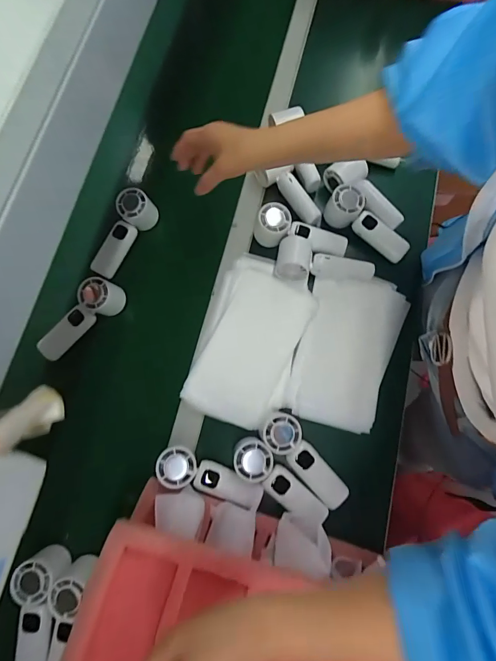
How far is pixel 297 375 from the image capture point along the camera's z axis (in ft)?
1.881

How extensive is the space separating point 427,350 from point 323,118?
0.302 metres

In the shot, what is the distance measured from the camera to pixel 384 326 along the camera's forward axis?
584 mm

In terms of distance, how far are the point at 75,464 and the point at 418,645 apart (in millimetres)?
464

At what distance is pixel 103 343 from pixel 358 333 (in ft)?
1.361

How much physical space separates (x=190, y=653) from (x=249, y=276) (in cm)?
46.8

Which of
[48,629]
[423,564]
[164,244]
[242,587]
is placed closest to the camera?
[423,564]

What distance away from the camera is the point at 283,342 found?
58.3 centimetres

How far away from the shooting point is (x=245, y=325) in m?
0.582

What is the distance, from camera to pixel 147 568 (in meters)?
0.411

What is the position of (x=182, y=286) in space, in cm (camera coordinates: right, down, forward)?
(-11.6, -7.8, 63.8)

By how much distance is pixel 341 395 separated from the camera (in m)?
0.562

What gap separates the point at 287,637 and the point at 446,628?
0.115 m

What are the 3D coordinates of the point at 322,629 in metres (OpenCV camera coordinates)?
(0.058, 0.233, 0.281)

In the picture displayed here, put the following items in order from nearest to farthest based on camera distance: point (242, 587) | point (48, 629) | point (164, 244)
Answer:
point (242, 587)
point (48, 629)
point (164, 244)

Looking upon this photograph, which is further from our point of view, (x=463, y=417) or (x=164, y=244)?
(x=164, y=244)

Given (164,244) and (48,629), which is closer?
(48,629)

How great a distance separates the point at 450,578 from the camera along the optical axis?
26.8 centimetres

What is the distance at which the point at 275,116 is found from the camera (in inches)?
25.21

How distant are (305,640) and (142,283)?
1.712 ft

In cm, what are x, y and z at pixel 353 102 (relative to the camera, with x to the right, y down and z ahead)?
(11.4, -24.6, 39.0)

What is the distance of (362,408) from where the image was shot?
55.3cm

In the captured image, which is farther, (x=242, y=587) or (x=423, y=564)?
(x=242, y=587)
